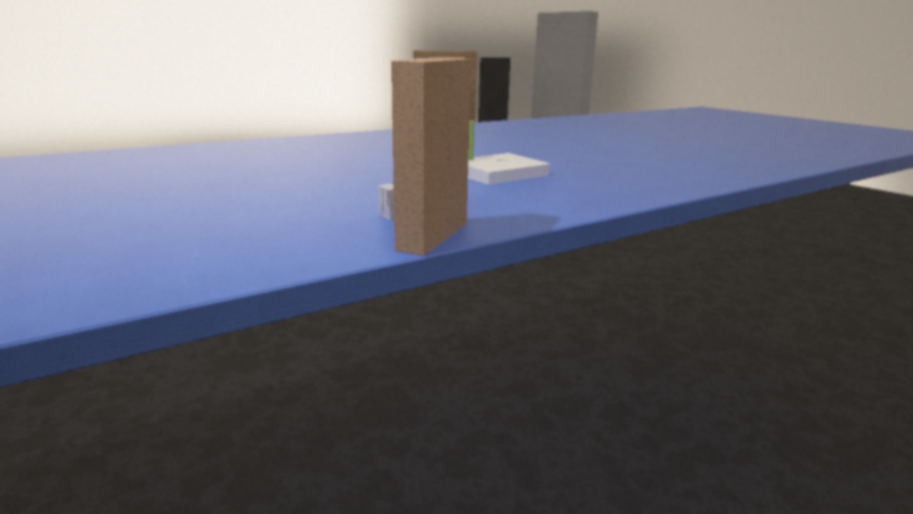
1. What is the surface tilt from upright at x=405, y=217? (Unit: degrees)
0
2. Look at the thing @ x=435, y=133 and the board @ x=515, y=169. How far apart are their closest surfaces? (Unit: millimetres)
186
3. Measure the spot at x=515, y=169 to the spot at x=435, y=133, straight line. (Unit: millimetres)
325
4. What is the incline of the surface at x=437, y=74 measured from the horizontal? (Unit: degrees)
90
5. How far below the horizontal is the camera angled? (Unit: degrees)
20
